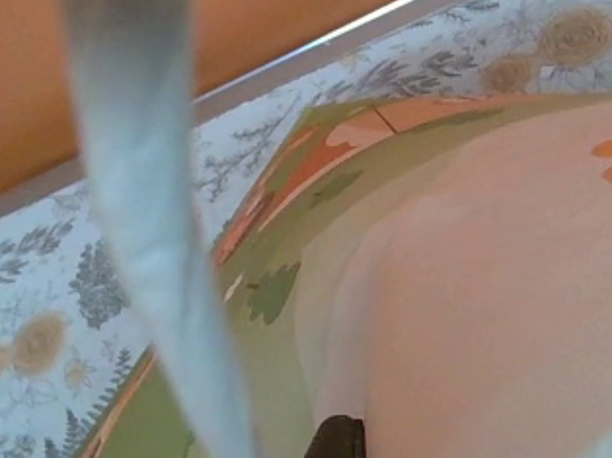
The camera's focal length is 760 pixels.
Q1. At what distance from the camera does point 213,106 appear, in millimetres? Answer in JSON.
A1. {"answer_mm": 503}

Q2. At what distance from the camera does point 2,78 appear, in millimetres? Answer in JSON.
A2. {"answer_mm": 502}

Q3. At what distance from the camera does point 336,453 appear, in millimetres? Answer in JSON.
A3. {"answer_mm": 81}

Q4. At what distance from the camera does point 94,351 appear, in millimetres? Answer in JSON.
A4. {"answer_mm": 448}

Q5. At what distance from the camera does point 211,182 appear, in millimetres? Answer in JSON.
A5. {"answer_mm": 466}

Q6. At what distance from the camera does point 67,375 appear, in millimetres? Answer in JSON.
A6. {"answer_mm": 450}

